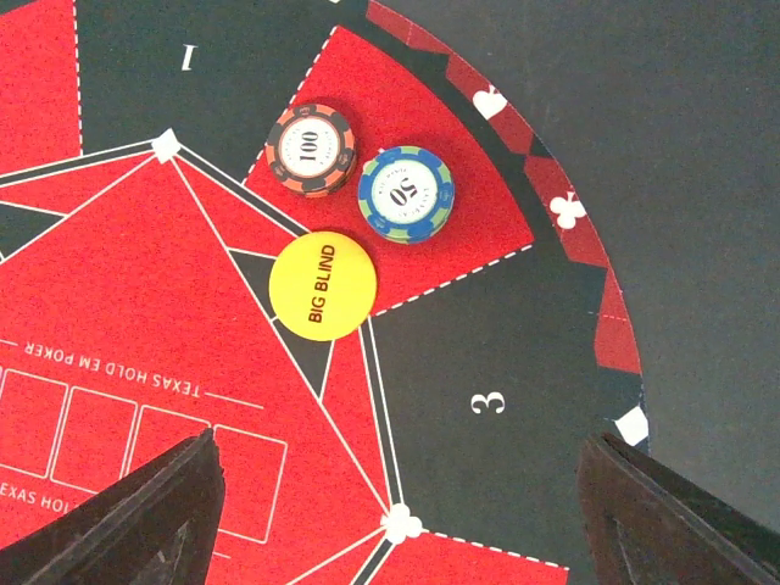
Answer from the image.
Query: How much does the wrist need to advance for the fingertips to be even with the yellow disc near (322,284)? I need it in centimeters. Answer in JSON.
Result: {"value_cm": 11.9}
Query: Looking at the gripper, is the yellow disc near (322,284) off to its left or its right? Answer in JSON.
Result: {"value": "left"}
